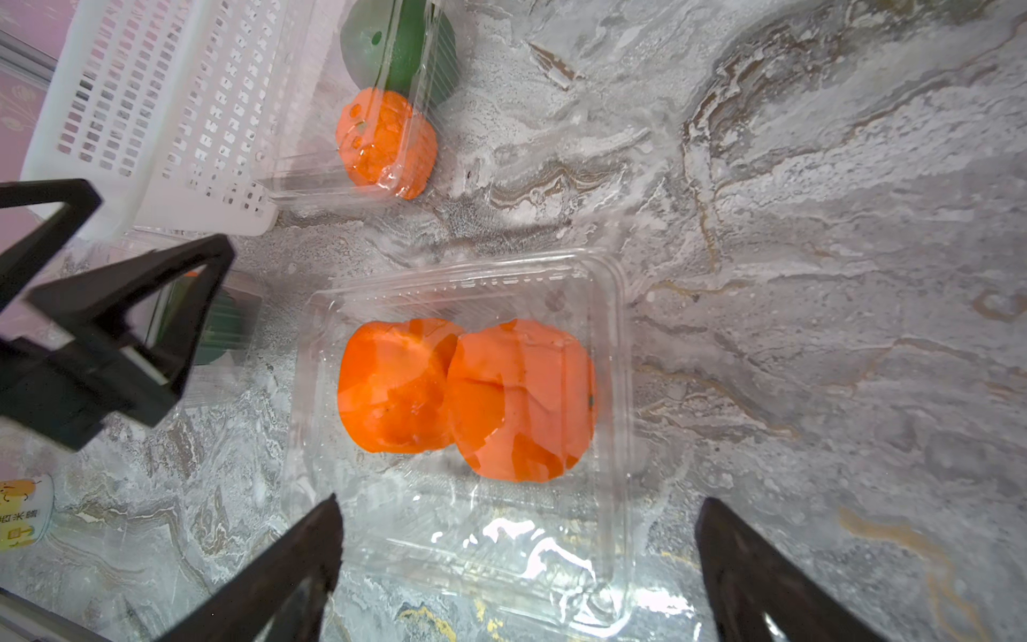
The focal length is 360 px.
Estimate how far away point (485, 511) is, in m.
0.209
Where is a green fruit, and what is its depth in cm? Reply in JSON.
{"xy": [365, 30], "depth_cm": 23.7}
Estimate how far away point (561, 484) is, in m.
0.194
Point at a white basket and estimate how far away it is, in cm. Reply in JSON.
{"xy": [158, 105], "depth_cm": 22.9}
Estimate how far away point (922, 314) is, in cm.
14.6
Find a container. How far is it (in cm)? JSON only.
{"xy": [529, 547], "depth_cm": 19.6}
